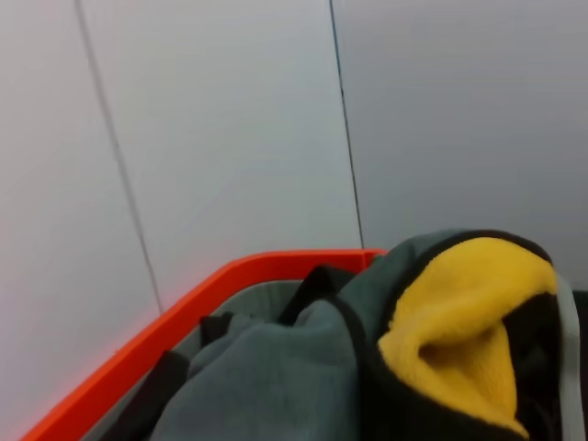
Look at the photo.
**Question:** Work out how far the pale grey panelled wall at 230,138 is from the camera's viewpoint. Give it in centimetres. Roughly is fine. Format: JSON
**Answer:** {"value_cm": 46}

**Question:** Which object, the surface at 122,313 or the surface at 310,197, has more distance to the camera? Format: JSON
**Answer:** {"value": "surface at 310,197"}

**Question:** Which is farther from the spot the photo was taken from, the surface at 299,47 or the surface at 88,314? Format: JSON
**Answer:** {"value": "surface at 299,47"}

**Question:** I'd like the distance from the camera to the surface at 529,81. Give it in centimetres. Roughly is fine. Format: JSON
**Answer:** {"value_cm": 55}

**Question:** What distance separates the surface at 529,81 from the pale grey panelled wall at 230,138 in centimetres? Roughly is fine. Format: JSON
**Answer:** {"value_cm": 31}

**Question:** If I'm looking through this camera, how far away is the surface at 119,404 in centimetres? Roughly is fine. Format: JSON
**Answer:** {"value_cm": 33}

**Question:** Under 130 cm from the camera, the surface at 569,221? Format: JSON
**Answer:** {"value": true}

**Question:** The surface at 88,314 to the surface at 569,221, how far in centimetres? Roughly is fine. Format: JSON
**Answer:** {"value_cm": 49}

